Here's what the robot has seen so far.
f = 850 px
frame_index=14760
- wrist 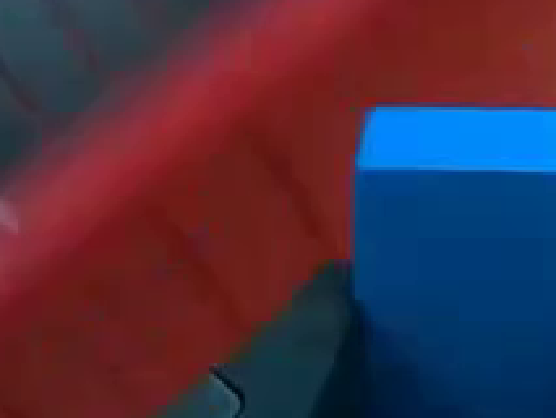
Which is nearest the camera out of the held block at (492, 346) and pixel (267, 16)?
From the camera's viewpoint, the closer of the held block at (492, 346) and pixel (267, 16) is the held block at (492, 346).
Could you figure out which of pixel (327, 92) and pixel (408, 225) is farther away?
Checking pixel (327, 92) against pixel (408, 225), the farther from the camera turns out to be pixel (327, 92).
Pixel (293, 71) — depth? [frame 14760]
In camera coordinates, pixel (293, 71) has a depth of 0.193 metres.
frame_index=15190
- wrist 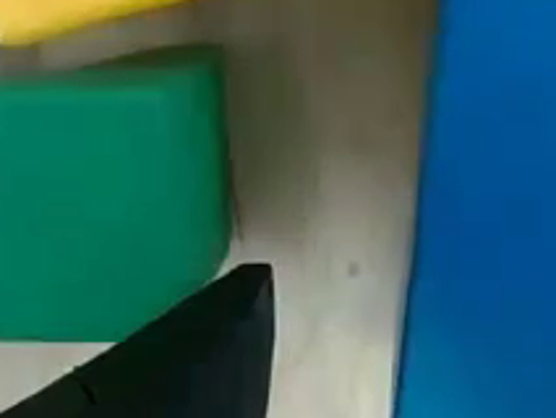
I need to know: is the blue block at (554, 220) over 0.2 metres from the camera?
No.
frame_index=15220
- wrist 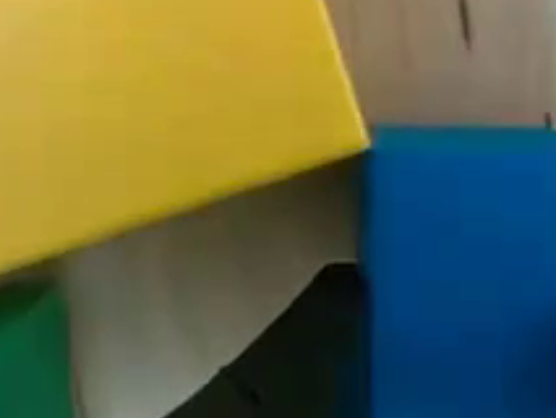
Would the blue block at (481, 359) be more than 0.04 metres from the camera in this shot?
Yes.
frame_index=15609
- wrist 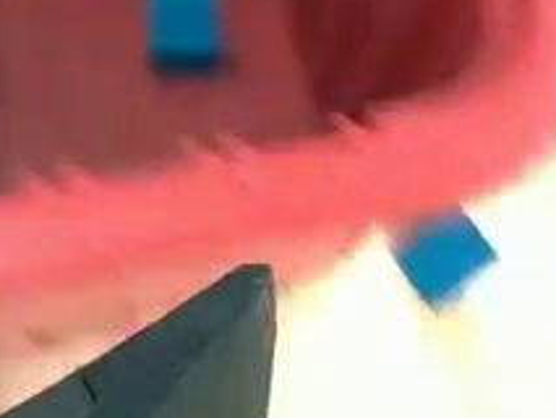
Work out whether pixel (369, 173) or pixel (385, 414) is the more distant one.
As for pixel (369, 173) and pixel (385, 414), the farther away is pixel (385, 414).
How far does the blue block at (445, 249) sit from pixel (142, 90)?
The distance from pixel (142, 90) to the blue block at (445, 249) is 0.148 metres.
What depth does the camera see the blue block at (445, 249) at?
From the look of it, the blue block at (445, 249) is 0.366 metres from the camera.
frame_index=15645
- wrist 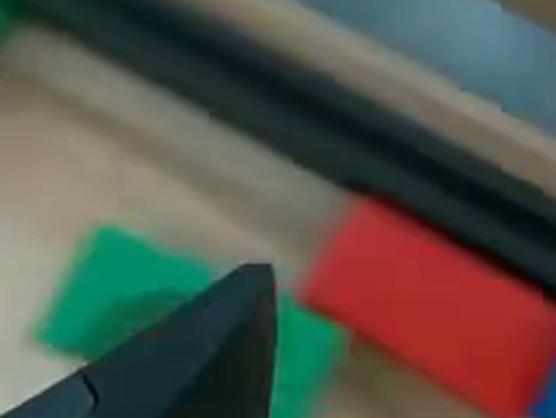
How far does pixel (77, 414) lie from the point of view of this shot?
The camera sees pixel (77, 414) at a depth of 0.071 metres.
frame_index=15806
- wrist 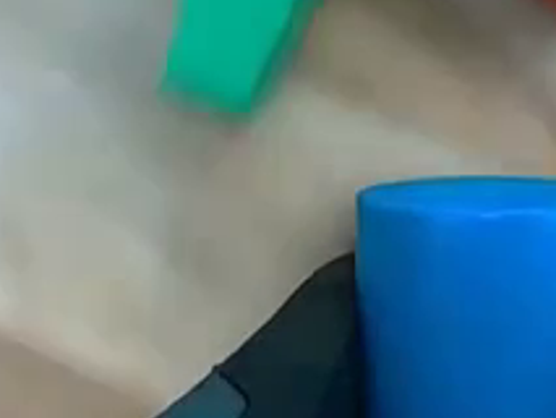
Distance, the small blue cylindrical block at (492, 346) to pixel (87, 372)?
A straight line from the small blue cylindrical block at (492, 346) to pixel (87, 372) would be 0.056 metres long.
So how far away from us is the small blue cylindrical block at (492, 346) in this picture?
Relative to the camera, the small blue cylindrical block at (492, 346) sits at a depth of 0.077 metres.
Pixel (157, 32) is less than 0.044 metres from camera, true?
No.
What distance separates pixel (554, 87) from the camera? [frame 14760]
From the look of it, pixel (554, 87) is 0.277 metres from the camera.
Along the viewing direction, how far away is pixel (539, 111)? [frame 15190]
The camera sees pixel (539, 111) at a depth of 0.085 metres.
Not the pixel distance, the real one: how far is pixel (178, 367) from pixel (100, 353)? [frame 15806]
As the crow flies, pixel (178, 367) to pixel (100, 353) is 0.010 metres.
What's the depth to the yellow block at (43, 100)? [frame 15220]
The yellow block at (43, 100) sits 0.094 metres from the camera.
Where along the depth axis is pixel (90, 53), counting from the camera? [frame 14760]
The camera is separated from pixel (90, 53) by 0.357 metres.
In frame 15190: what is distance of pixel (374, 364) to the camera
The depth at pixel (374, 364) is 0.129 metres.
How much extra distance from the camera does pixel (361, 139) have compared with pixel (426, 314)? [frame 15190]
The front-to-back separation from pixel (426, 314) back to pixel (361, 139) is 0.022 metres.
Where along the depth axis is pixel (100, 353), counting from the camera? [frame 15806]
Measured from the camera, pixel (100, 353) is 0.112 metres away.
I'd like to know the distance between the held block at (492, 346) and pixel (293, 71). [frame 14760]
The actual distance between the held block at (492, 346) and pixel (293, 71) is close to 0.113 metres.
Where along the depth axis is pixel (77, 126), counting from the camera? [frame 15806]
The z-distance from the camera to pixel (77, 126) is 0.105 metres.
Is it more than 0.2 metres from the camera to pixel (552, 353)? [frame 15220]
No.
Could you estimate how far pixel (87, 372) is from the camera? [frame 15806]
The estimated depth of pixel (87, 372) from the camera is 0.112 metres.
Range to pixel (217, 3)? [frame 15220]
From where the picture was taken, pixel (217, 3) is about 0.091 metres away.
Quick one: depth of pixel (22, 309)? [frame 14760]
From the lens, pixel (22, 309) is about 0.182 metres away.
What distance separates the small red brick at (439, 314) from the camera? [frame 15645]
The small red brick at (439, 314) lies at roughly 0.205 metres from the camera.
